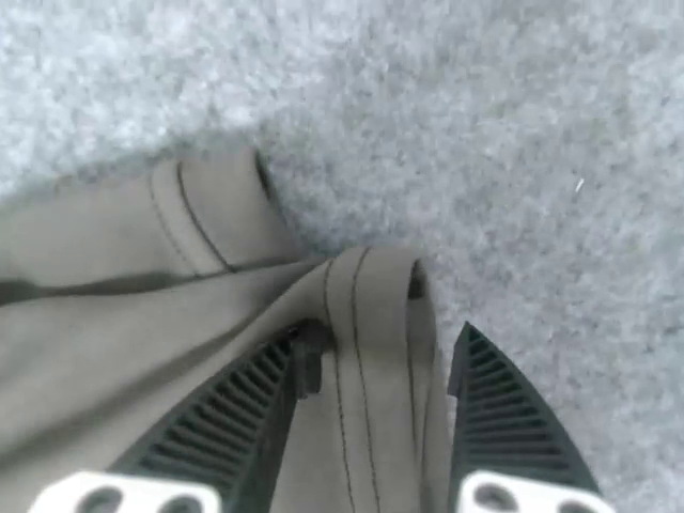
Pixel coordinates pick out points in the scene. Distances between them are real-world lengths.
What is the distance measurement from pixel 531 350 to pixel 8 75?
0.17m

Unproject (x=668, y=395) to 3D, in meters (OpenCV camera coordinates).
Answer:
(0.093, 0.041, 0.142)

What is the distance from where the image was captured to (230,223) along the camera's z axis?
127 mm

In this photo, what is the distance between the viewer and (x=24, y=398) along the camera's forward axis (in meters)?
0.14

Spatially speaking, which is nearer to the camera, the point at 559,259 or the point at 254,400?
the point at 254,400

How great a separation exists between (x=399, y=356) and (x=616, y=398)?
6.8cm

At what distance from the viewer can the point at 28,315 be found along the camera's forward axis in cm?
13.3

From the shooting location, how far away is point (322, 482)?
140 mm

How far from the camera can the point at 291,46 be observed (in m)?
0.13

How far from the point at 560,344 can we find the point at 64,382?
0.468ft

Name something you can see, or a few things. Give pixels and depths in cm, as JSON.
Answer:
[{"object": "olive shirt", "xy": [128, 321], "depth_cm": 13.3}]

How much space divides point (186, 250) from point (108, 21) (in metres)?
0.06

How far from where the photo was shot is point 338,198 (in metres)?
0.13

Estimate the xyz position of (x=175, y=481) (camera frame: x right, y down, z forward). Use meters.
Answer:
(-0.028, 0.036, 0.077)

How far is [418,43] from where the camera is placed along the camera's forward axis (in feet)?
0.41

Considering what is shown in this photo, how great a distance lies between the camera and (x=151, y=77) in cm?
13.0
